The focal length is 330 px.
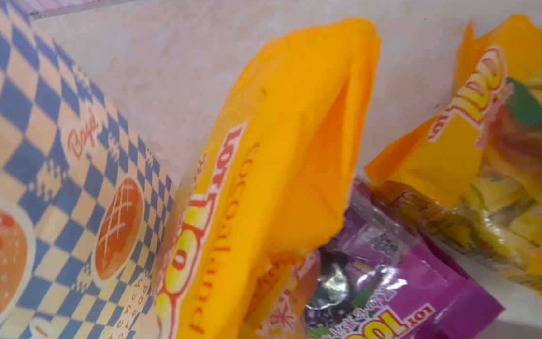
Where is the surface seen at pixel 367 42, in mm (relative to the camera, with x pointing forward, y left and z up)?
(101, -24, 32)

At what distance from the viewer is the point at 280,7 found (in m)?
0.415

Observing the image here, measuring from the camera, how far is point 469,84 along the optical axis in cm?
25.0

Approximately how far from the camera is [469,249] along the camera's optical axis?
0.252m

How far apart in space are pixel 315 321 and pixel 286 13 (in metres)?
0.322

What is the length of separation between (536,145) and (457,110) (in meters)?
0.048

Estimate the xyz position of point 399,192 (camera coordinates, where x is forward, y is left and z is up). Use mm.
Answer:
(254, -85, -17)

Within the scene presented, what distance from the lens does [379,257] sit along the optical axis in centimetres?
22.7

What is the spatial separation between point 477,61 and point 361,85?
0.654 ft

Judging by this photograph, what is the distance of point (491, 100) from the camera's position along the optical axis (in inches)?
9.88

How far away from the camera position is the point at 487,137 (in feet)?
0.800

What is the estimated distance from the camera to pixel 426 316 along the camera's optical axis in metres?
0.231

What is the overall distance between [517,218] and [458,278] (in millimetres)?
47

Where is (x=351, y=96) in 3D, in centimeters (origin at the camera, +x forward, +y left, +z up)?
(9.7, -2.0, 1.8)

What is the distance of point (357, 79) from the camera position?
9.8 centimetres

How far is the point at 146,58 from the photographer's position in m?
0.443
